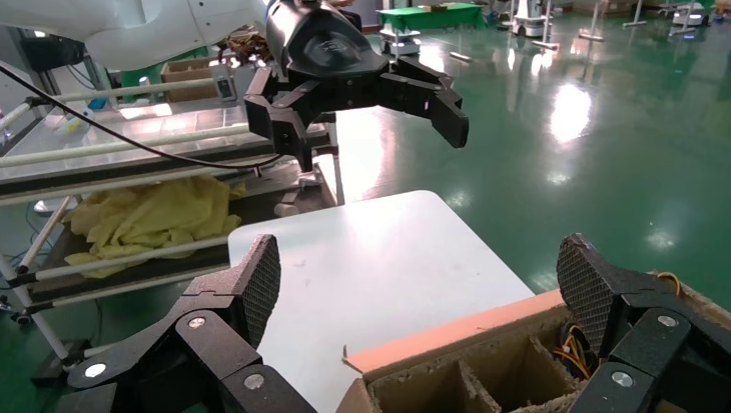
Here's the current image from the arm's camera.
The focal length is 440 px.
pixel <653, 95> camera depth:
4.0 m
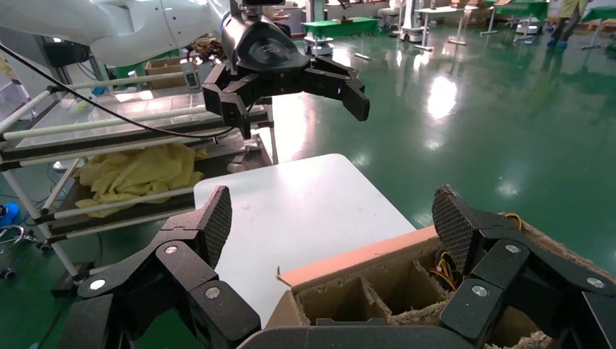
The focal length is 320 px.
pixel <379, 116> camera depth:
3.5 m
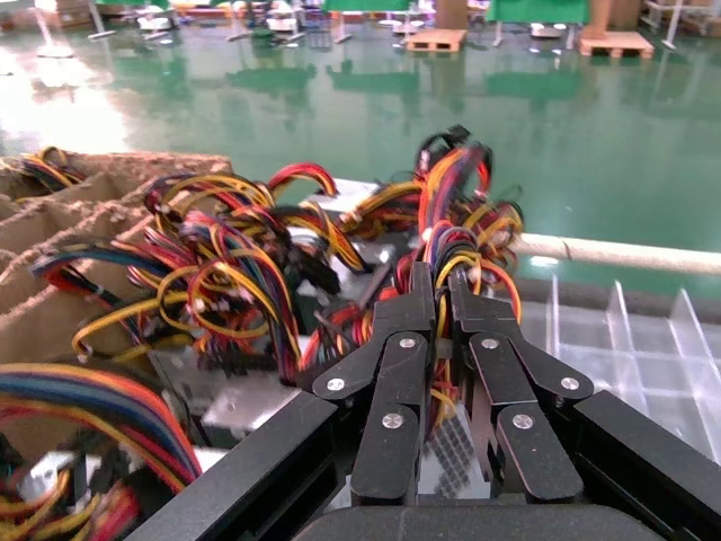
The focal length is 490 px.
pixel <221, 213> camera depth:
0.5 m
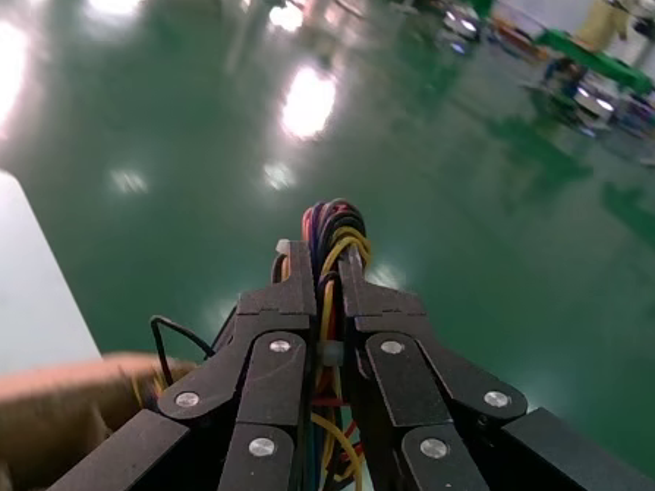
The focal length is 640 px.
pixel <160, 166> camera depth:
2.9 m
